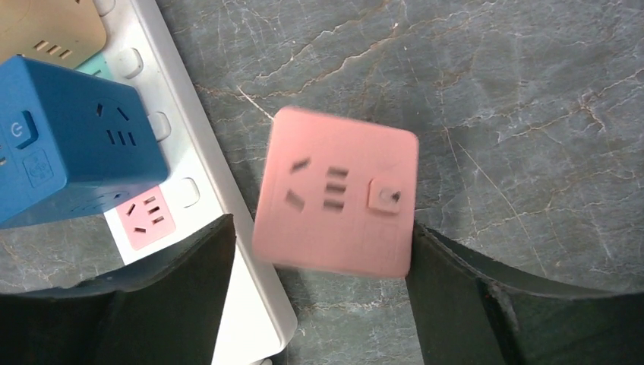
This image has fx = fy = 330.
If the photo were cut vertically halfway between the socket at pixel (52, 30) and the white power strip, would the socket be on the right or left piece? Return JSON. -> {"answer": "left"}
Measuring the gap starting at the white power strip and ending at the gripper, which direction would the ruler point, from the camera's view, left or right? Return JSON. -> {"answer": "right"}
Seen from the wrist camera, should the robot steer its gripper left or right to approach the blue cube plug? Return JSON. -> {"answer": "left"}
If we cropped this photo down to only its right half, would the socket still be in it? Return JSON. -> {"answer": "no"}
